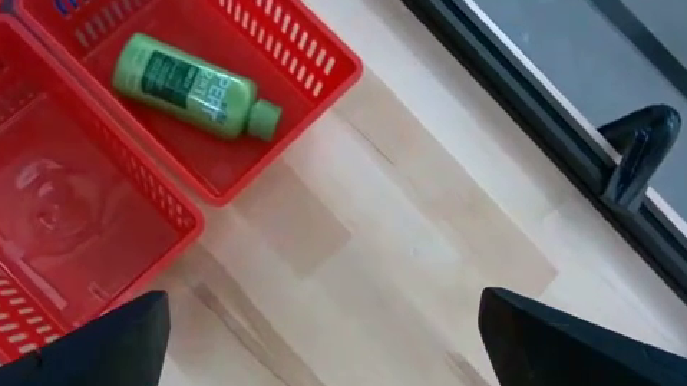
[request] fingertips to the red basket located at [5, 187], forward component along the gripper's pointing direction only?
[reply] 6.7 in.
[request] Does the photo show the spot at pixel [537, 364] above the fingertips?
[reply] No.
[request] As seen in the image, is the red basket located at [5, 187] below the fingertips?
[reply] No.
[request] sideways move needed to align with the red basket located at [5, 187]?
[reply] Left: 7.1 in.
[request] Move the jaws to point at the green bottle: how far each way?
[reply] Left: 3.2 in, up: 1.8 in.
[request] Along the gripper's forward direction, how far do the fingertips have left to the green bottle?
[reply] 7.2 in.
